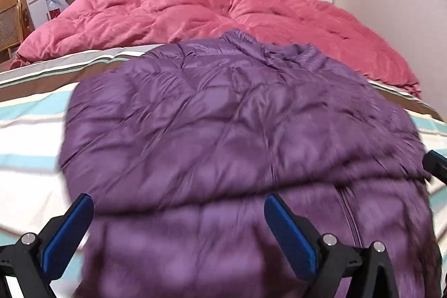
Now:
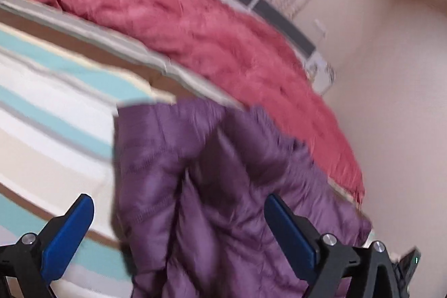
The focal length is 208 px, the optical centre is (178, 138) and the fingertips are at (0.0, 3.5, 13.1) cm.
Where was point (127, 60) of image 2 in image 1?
[74, 71]
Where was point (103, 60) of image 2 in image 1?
[52, 85]
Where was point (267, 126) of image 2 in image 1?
[242, 41]
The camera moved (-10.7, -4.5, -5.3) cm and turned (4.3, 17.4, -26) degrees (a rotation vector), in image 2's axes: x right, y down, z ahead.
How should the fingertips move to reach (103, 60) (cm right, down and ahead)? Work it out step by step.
Match in image 1: (52, 85)
Lens distortion: too large to triangulate
Depth by eye ≈ 26.9 cm
Right of the camera ≈ -10.7 cm
Down from the camera ≈ -11.2 cm
From the fingertips = (right, down, depth) − fingertips = (-10.7, -11.2, 26.9) − (0.0, 3.5, 13.1) = (-10.7, -14.7, 13.8) cm
Between the fingers? no
